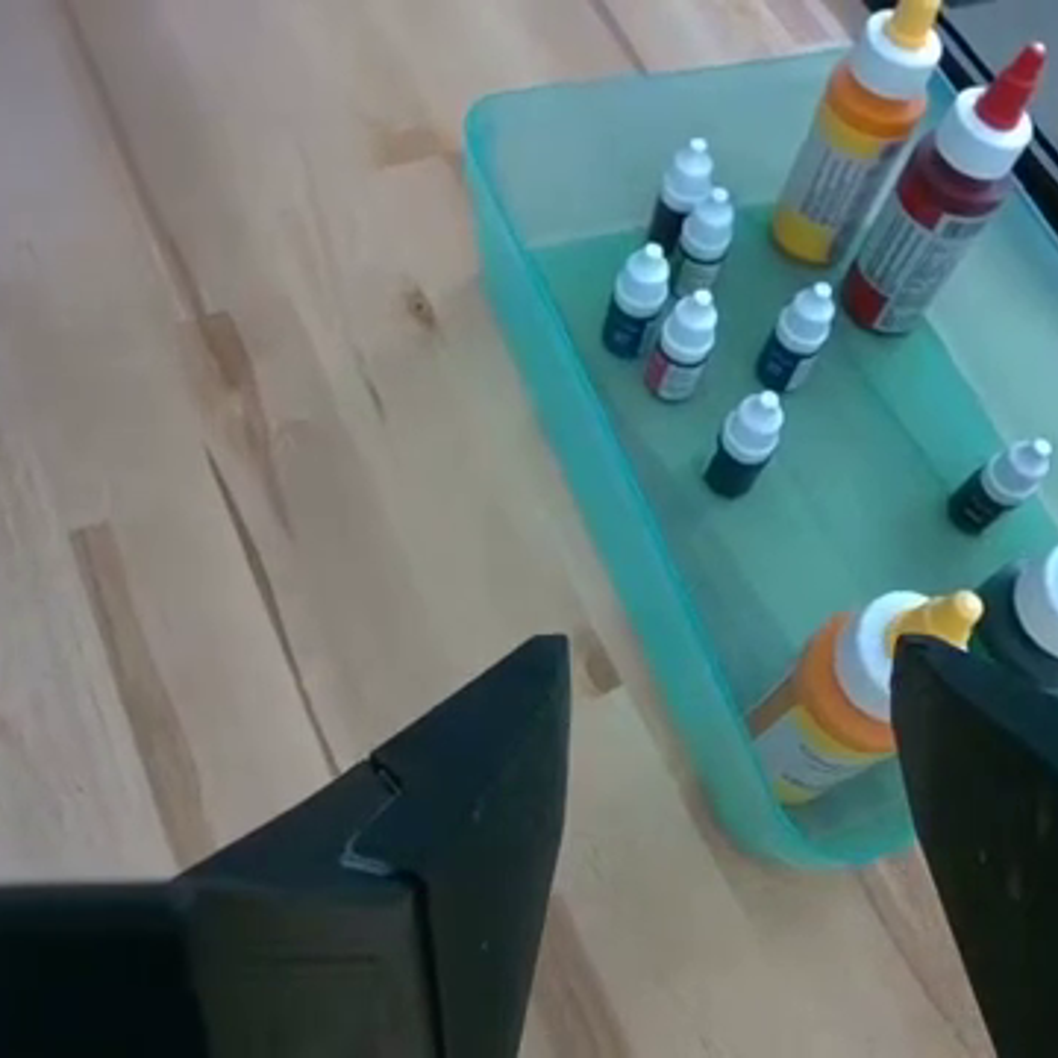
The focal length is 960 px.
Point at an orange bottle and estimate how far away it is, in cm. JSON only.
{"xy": [874, 107], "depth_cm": 31.9}
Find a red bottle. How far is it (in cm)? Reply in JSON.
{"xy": [950, 192], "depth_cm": 31.3}
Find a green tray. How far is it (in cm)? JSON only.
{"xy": [1024, 365], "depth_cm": 36.8}
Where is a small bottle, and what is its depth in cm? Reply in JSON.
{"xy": [821, 718], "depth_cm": 21.9}
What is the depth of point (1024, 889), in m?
0.08
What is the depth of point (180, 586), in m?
0.28
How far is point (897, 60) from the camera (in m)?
0.31
